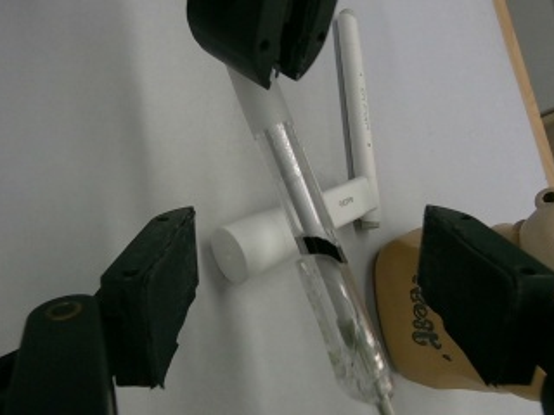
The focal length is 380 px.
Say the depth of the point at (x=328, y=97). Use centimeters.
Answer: The point at (x=328, y=97) sits about 22.8cm away.
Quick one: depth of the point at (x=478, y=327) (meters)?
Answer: Somewhere near 0.073m.
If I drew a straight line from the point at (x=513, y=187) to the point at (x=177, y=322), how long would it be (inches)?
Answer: The distance is about 13.3in.
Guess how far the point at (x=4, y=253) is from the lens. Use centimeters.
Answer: 12.3cm, roughly.
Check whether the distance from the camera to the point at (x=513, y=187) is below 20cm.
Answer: No.
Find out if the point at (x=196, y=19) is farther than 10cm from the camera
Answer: No.
